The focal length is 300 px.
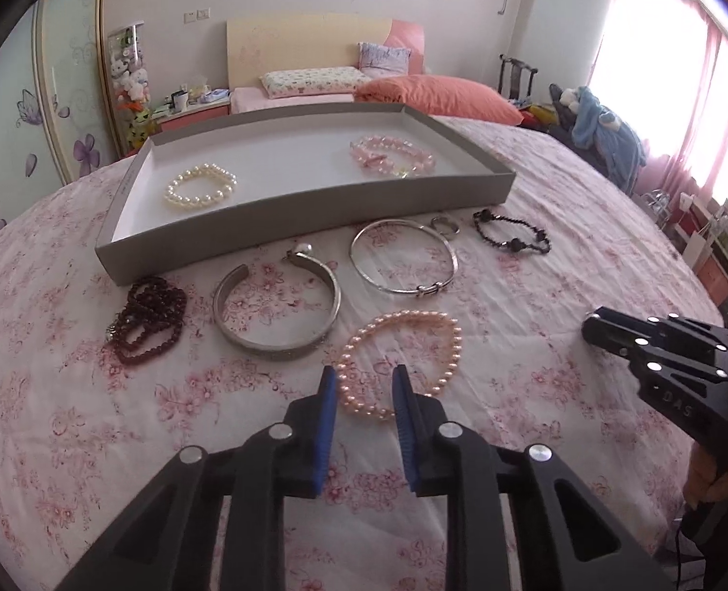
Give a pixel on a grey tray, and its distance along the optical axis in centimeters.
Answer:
(294, 224), 17.8 centimeters

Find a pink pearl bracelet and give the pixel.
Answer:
(415, 340)

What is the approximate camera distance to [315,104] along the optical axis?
0.985 ft

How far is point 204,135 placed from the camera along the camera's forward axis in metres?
0.265

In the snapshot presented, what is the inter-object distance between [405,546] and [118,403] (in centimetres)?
14.8

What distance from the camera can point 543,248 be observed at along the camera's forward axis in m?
0.216

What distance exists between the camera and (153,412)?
0.106 m

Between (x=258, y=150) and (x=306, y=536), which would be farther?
(x=258, y=150)

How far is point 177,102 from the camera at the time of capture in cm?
126.7

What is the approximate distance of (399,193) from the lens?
192mm

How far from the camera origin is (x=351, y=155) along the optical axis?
27.2 cm

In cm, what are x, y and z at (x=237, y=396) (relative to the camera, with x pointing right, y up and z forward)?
(-5.7, -4.5, 12.0)

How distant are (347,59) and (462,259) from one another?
2.221 meters

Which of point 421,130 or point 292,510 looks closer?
point 292,510

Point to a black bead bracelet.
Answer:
[512,231]

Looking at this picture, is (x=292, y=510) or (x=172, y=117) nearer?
(x=292, y=510)

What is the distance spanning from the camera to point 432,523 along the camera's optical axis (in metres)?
0.092

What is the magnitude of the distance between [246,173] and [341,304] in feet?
0.548

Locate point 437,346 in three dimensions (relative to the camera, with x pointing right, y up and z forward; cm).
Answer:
(3.7, -2.6, 14.8)

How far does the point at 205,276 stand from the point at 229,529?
5.90 inches

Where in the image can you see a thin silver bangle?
(403,256)

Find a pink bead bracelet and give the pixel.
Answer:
[393, 156]

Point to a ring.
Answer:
(444, 225)
